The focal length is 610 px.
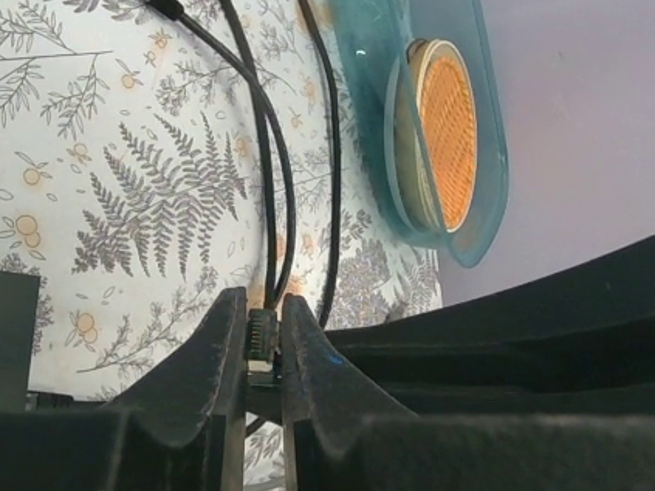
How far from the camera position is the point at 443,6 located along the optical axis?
0.709 meters

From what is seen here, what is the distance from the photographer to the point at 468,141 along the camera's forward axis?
2.361ft

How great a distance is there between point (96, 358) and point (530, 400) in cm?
22.4

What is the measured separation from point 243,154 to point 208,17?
0.096m

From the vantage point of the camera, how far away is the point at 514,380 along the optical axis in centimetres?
18.4

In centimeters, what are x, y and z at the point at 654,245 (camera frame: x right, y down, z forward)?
(8.0, 0.0, 15.6)

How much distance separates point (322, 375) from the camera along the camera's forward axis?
0.093 m

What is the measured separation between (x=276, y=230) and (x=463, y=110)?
0.343m

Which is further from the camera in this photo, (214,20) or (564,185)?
(564,185)

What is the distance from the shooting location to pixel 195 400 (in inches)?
3.17

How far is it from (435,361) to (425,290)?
1.790 ft

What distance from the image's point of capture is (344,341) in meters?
0.183

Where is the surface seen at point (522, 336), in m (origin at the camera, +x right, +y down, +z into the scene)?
(0.051, 0.024, 0.165)

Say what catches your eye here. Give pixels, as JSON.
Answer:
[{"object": "plug", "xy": [264, 343]}]

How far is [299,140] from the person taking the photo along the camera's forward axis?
1.634 ft

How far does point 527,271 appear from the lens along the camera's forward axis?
0.772m

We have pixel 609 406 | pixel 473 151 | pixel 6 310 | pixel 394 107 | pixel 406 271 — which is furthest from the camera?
pixel 473 151

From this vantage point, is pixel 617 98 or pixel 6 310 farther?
pixel 617 98
